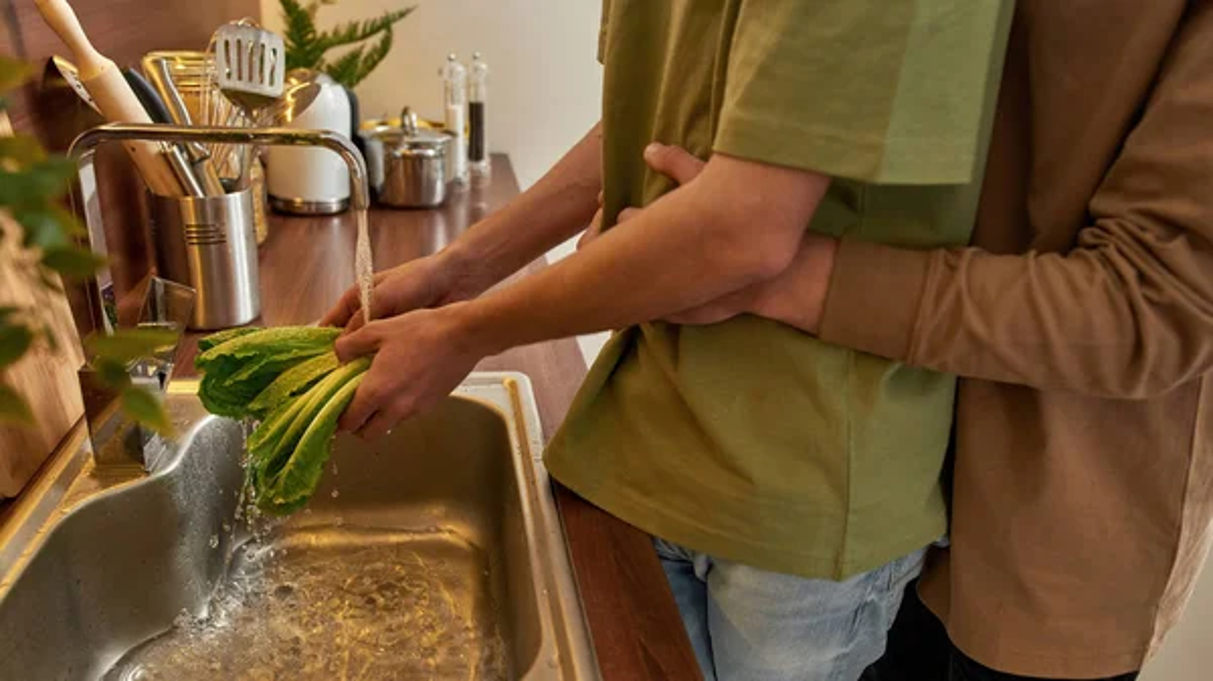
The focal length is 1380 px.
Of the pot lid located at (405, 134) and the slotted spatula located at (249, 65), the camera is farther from the pot lid.
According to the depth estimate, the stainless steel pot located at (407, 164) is 2.1 meters from the camera.
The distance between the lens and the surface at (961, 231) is 1.1 meters.
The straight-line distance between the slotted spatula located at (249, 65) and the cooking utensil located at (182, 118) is 0.1 meters.
